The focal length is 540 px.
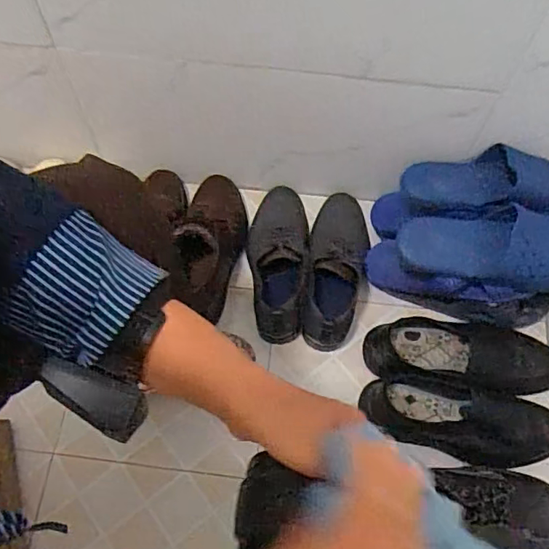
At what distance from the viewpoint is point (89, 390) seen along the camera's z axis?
346mm

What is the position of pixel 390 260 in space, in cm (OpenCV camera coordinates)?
(17.6, -2.0, 83.2)

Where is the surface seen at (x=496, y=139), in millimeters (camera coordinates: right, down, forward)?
(317, -191, 795)

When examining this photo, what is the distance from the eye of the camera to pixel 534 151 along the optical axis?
79.6cm

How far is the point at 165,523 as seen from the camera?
2.463 feet

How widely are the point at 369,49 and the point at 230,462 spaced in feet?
1.929

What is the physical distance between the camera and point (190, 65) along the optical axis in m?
0.761

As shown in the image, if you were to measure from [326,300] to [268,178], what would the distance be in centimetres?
27.3

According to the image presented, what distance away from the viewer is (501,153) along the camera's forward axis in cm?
79.4

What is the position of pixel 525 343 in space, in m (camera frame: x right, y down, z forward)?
(0.371, 0.103, 0.807)

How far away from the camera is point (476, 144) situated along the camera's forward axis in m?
0.808

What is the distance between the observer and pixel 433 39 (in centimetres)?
68.0

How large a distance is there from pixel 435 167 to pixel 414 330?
0.251 m

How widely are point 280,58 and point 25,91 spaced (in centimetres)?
38.9

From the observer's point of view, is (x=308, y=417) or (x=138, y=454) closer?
(x=308, y=417)

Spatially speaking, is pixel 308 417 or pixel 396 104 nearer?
pixel 308 417

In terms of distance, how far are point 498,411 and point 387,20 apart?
542mm

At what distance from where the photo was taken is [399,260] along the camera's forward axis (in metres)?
0.821

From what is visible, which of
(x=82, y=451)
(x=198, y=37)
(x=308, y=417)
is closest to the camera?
(x=308, y=417)

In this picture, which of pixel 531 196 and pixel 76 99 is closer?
pixel 531 196

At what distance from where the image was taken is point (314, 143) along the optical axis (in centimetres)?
86.2

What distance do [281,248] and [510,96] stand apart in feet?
1.212

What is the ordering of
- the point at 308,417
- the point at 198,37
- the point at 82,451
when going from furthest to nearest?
the point at 82,451, the point at 198,37, the point at 308,417
